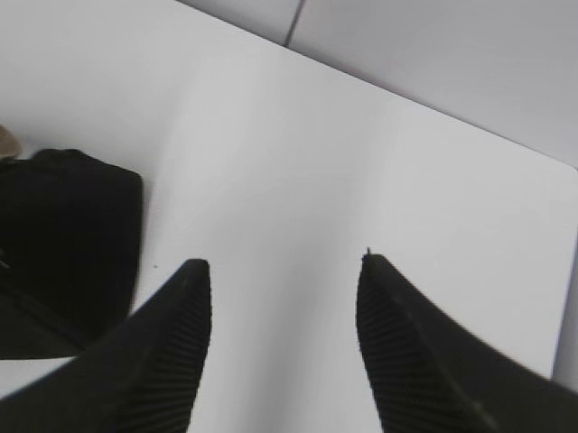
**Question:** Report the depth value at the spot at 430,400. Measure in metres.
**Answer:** 0.070 metres

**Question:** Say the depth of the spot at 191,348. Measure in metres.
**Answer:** 0.097 metres

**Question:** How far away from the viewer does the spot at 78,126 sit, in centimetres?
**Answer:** 42.3 centimetres

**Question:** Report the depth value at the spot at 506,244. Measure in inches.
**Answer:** 18.7 inches

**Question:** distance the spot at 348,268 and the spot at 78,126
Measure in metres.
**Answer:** 0.295 metres

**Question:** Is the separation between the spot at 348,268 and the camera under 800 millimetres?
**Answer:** yes

